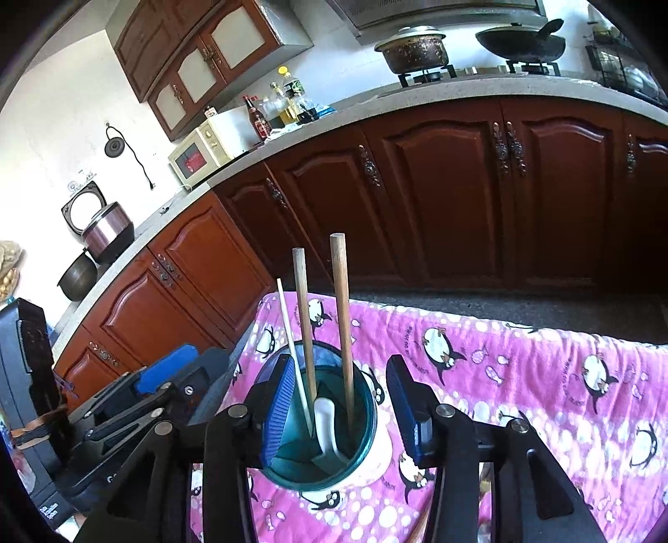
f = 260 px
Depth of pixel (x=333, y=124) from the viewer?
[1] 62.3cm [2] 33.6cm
[1] 62.3cm
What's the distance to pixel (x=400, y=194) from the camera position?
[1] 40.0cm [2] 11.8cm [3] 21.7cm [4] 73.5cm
[4] 73.5cm
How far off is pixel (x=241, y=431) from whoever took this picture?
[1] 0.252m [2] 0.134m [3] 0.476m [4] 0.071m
[4] 0.071m
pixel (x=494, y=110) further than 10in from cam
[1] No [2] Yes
[2] Yes
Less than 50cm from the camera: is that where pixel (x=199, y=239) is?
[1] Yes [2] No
[2] No
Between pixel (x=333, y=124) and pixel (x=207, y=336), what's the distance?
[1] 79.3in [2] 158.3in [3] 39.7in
[3] 39.7in
